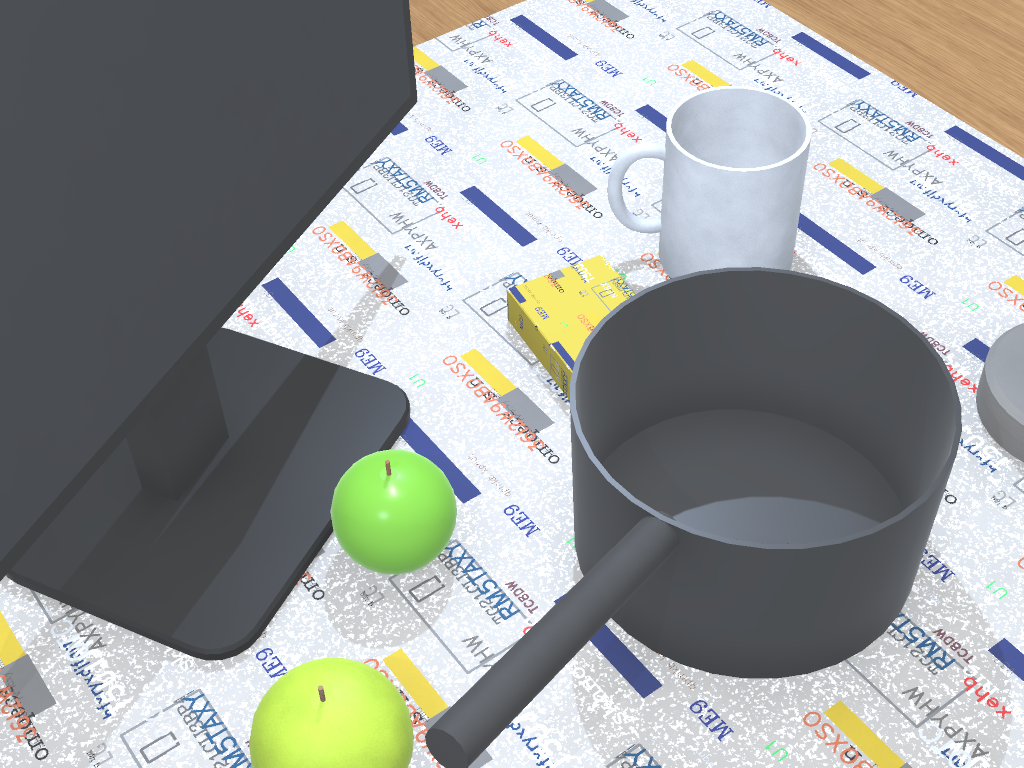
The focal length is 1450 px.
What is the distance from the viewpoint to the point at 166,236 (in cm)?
73.6

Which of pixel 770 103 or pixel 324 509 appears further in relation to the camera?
pixel 770 103

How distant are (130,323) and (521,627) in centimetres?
26.3

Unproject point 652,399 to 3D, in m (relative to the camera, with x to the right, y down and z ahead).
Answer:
(0.084, 0.009, 0.867)

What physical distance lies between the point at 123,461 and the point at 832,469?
42.2 cm

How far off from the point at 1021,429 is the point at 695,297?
20.8cm

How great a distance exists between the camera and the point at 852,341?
820 mm

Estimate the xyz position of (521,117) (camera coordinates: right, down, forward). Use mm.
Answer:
(7, -206, 1117)

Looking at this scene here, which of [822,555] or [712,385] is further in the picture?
[712,385]

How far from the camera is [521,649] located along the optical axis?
619 millimetres

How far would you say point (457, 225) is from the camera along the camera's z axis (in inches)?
40.48

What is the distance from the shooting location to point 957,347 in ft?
3.050

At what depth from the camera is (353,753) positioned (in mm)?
666

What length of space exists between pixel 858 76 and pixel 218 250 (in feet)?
1.927

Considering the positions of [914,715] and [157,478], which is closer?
[914,715]

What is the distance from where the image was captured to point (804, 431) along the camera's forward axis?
2.878ft

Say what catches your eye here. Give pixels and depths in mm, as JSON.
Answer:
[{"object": "mug", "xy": [721, 197], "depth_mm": 908}, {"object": "pot", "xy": [743, 457], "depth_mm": 864}]

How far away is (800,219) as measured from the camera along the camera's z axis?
3.356 feet
